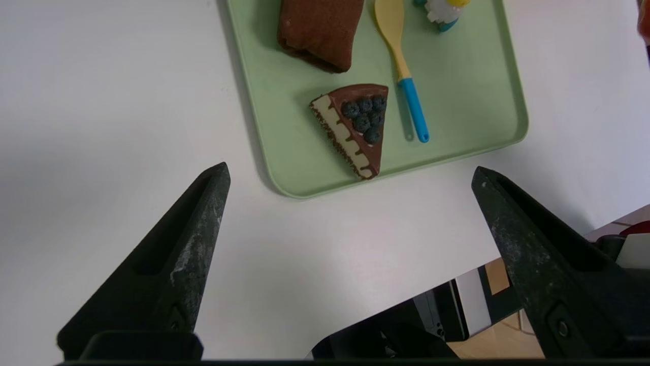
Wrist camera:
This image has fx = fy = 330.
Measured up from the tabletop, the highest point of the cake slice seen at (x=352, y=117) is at 5.3 centimetres.
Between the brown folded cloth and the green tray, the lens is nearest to the brown folded cloth.
